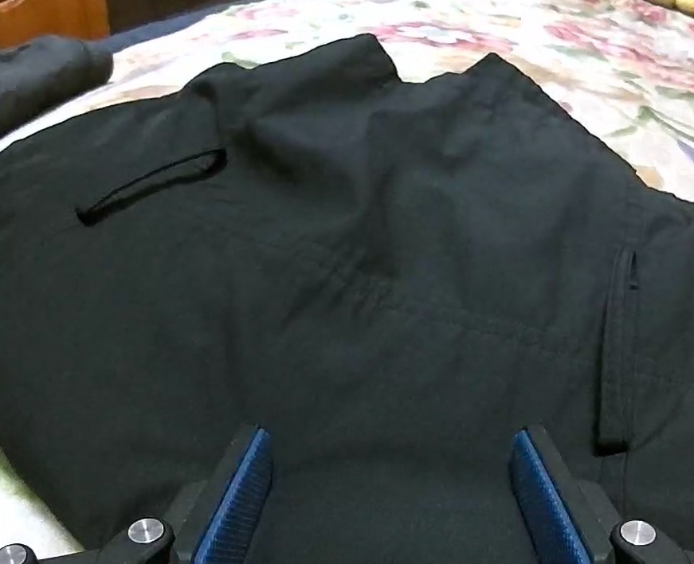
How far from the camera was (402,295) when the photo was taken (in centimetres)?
15.8

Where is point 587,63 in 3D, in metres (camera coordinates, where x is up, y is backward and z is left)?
(0.292, -0.540, -0.306)

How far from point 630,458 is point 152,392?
0.137m

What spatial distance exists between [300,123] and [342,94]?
0.037 meters

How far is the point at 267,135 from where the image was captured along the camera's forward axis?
21.7 centimetres

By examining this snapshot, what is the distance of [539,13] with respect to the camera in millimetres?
855

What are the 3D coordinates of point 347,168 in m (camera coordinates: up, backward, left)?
(0.047, -0.200, 0.000)

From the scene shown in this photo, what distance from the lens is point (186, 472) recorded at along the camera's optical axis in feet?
0.376

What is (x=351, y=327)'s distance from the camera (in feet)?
0.491

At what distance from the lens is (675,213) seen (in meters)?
0.194

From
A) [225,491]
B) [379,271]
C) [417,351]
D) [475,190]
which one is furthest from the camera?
[475,190]

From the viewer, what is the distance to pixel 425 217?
184 mm

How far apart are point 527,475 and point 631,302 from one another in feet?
0.291

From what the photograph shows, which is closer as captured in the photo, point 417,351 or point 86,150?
point 417,351

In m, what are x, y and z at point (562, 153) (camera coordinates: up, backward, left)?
(0.069, -0.232, -0.110)

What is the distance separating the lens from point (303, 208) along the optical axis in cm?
19.2

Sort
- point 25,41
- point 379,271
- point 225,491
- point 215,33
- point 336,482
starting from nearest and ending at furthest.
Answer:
point 225,491 → point 336,482 → point 379,271 → point 215,33 → point 25,41

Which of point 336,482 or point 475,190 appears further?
point 475,190

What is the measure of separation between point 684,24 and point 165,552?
1509mm

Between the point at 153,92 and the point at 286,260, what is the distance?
34.6cm

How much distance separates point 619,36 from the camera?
80.8 centimetres

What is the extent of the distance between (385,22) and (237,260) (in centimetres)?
60.7
